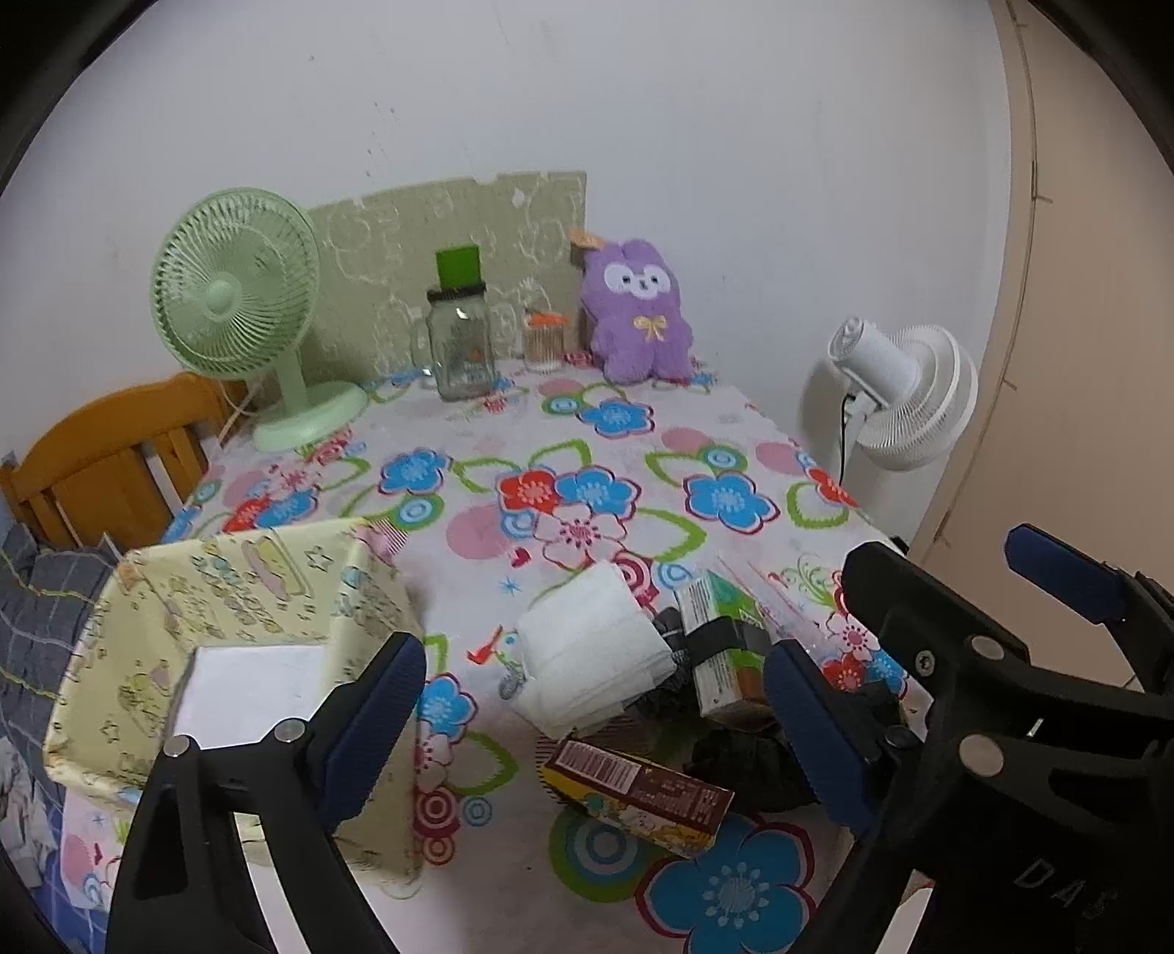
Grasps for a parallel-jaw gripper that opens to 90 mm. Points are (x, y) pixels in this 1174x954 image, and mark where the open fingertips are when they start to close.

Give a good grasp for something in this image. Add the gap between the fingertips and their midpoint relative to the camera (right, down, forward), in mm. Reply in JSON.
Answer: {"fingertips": [[617, 863], [644, 752]], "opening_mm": 55, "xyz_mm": [18, 126, 165]}

